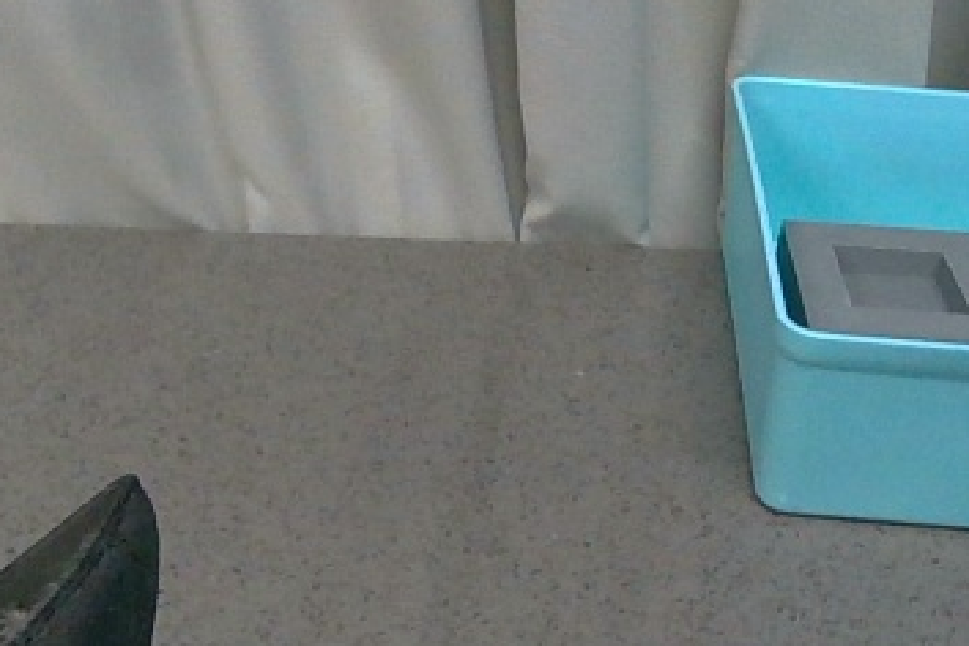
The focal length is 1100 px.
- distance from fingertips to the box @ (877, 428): 361mm.
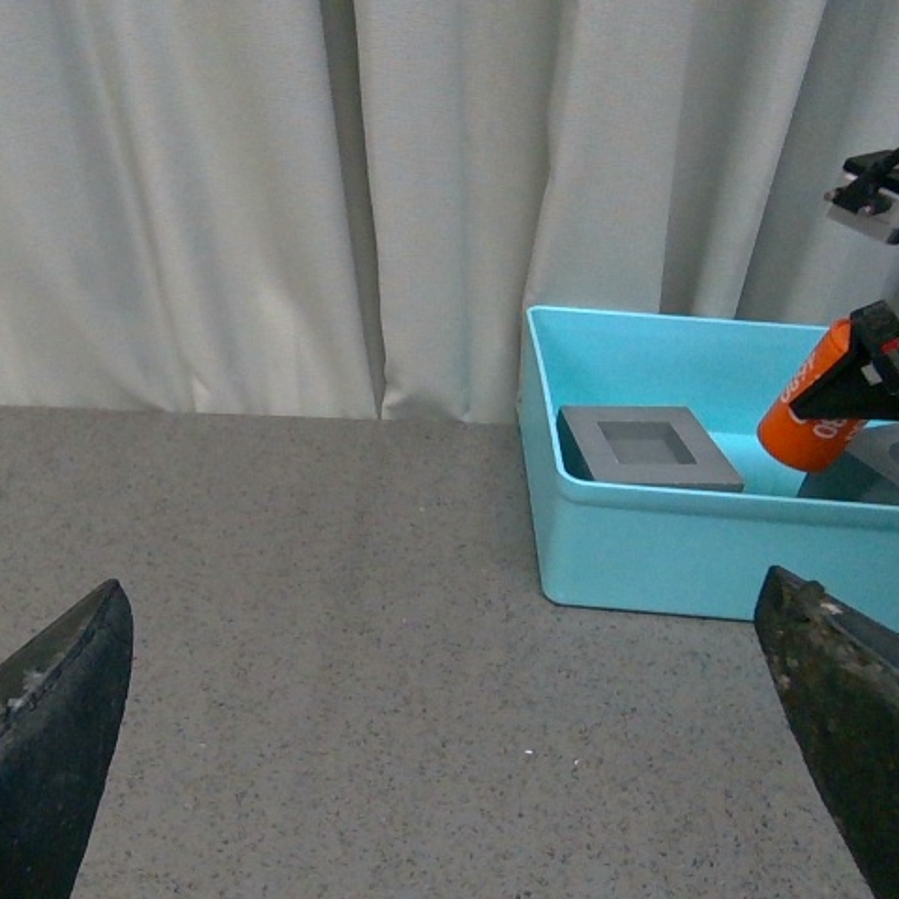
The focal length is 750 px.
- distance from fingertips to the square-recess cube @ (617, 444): 423mm.
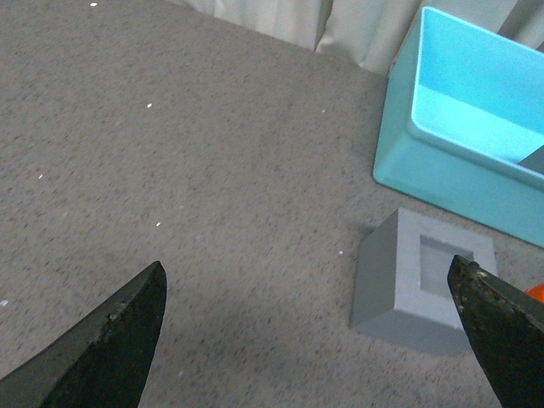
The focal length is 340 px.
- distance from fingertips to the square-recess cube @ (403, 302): 178mm.
